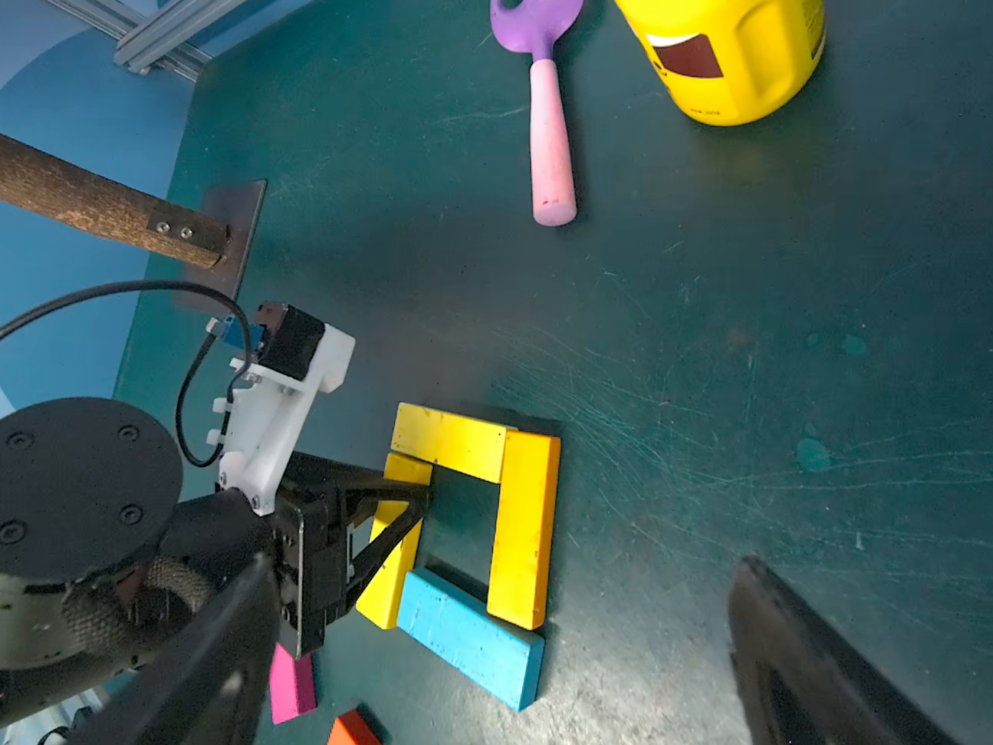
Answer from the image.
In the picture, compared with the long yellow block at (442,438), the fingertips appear lower.
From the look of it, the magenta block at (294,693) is 34 cm from the camera.
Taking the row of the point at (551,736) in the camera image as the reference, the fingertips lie above it.
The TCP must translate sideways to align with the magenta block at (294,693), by 13 cm to the left.
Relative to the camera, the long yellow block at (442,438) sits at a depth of 32 cm.
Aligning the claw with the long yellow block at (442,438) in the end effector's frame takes 3 cm to the left and 12 cm down.
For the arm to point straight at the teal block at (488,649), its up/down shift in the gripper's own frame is 18 cm down.
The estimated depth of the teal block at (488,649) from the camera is 27 cm.
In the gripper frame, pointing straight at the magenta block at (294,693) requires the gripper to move down.
